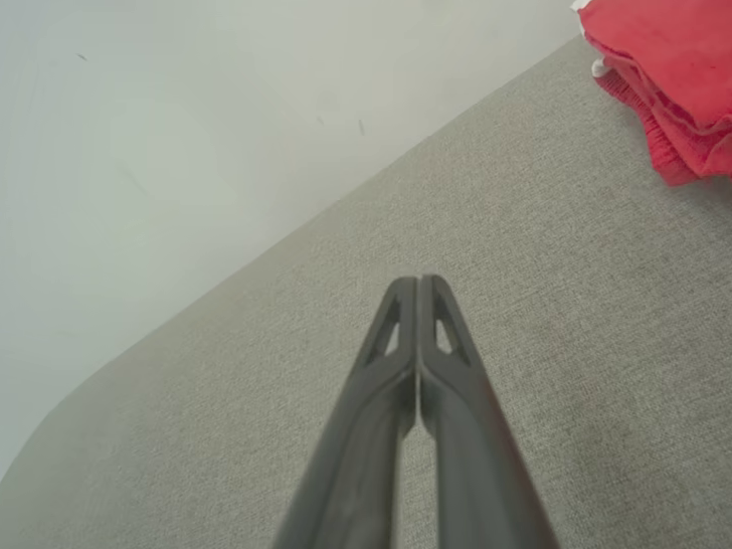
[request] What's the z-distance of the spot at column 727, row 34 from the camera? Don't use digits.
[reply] Fifteen centimetres
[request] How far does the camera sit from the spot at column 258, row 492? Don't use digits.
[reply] Twenty-seven centimetres
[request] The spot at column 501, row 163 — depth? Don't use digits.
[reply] Thirty-one centimetres
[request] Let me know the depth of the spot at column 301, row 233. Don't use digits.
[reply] Forty-nine centimetres
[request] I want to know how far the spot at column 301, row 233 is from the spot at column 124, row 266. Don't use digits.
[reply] Thirty-seven centimetres
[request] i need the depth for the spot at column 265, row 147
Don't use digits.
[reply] Sixty-two centimetres
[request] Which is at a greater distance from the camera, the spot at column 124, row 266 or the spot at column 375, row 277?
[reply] The spot at column 124, row 266
